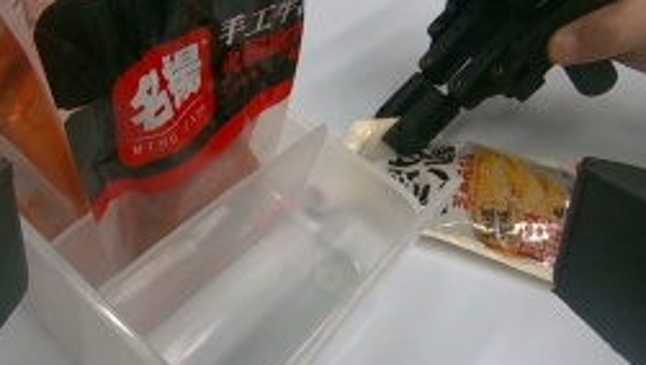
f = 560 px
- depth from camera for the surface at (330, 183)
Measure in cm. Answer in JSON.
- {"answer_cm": 26.6}
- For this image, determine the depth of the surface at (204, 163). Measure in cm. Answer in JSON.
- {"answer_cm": 18.6}
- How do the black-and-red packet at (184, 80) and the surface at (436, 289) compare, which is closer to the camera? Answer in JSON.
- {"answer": "black-and-red packet at (184, 80)"}
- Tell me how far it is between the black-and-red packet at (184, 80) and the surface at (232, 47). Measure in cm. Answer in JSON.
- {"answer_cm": 2.2}
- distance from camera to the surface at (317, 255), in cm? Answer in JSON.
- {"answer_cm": 27.6}
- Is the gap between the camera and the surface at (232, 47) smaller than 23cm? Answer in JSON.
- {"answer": true}
